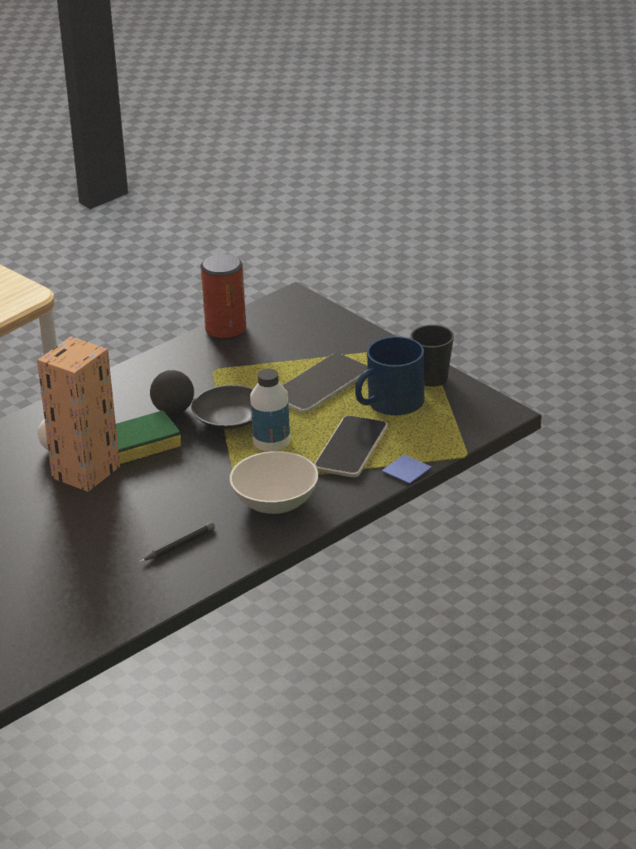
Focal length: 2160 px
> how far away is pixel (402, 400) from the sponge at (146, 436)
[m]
0.38 m.
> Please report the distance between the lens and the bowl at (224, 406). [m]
3.25 m.
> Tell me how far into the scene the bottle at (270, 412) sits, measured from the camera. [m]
3.12 m.
